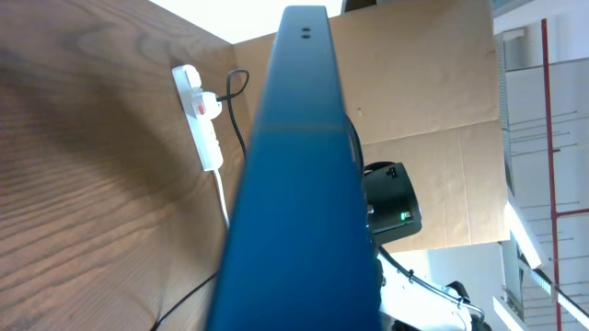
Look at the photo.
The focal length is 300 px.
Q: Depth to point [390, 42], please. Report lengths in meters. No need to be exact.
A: In this image, the depth of point [390, 42] is roughly 0.88 meters.
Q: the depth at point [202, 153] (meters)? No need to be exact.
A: Along the camera's viewing axis, point [202, 153] is 0.59 meters out.
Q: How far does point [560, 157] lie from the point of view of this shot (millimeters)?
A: Seen from the camera, point [560, 157] lies at a depth of 2802 millimeters.
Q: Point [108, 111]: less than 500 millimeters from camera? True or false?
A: true
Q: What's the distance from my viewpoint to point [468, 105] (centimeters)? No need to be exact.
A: In this image, the depth of point [468, 105] is roughly 89 centimeters.
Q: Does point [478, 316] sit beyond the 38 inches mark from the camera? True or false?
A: false
